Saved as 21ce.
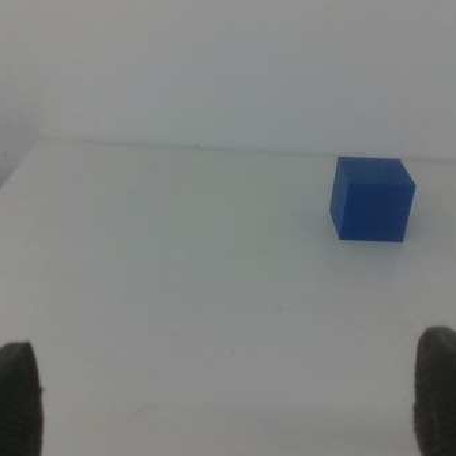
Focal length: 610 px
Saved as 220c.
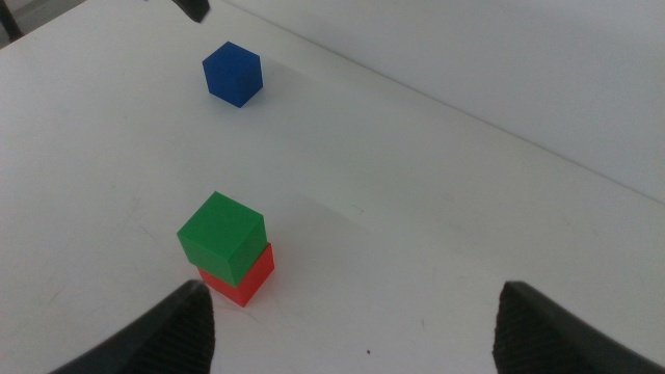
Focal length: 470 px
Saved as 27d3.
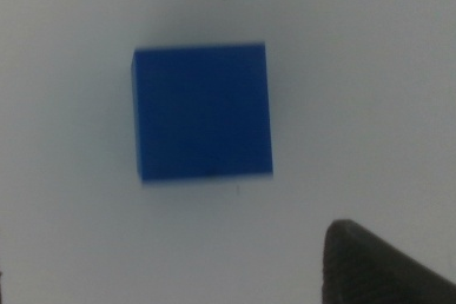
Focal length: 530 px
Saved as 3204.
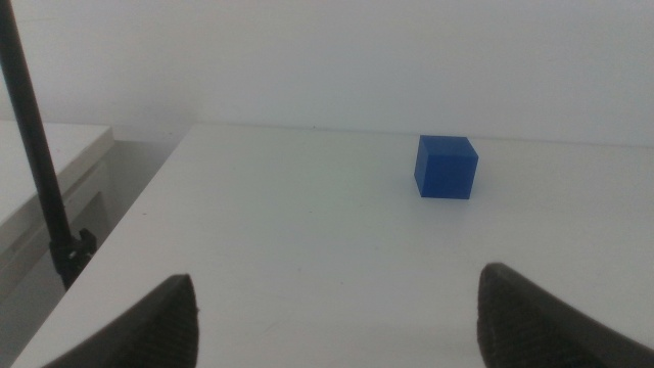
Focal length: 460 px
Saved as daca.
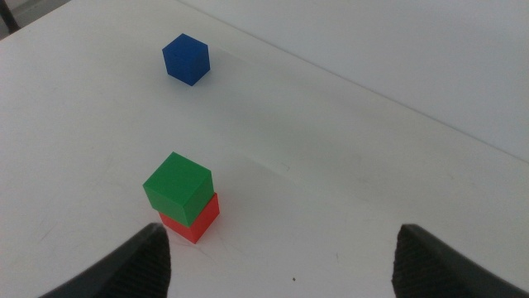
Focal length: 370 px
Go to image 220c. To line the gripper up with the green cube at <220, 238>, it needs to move 3.8 inches to the left.
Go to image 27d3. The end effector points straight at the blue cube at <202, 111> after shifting 0.6 inches to the right and 0.1 inches up.
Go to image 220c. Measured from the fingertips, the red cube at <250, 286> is 13.3 inches away.
